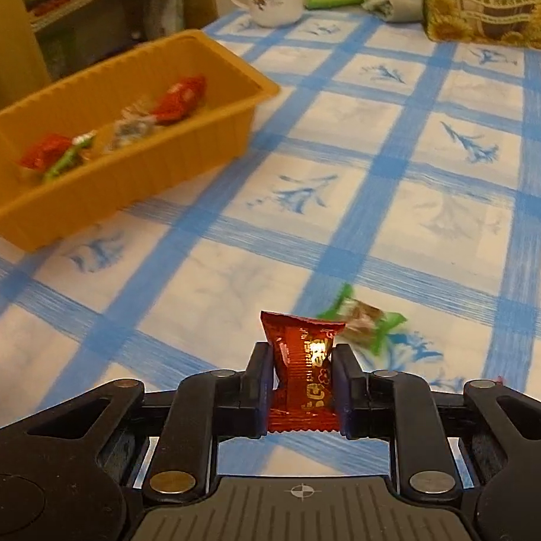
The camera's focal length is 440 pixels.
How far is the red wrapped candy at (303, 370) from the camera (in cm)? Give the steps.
True size ~ 3.6 cm
Opposite edges: (303, 317), (303, 430)
Size in pixels = 430 - 317 = 113 px
Depth = focal length * true size / size in pixels = 440 * 3.6 / 113 = 14.0 cm
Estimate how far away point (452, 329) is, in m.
0.251
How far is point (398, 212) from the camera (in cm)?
31.9
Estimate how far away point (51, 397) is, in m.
0.237
